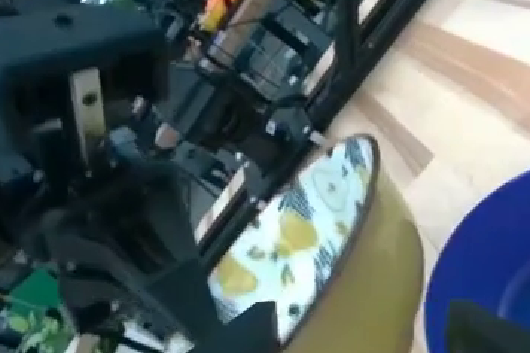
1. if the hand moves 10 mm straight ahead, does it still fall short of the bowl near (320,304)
Yep
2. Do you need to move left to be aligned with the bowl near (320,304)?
Yep
